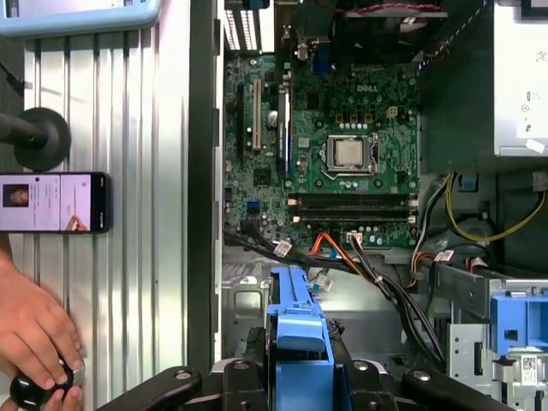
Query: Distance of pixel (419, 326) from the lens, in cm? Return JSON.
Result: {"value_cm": 35.8}
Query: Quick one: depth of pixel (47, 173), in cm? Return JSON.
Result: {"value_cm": 43.6}
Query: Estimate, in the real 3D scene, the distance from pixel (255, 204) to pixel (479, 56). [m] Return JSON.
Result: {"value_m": 0.275}
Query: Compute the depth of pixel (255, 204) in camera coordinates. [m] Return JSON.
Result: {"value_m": 0.420}
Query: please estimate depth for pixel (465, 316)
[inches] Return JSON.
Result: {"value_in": 12.4}
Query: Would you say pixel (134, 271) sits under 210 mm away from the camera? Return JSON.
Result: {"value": false}
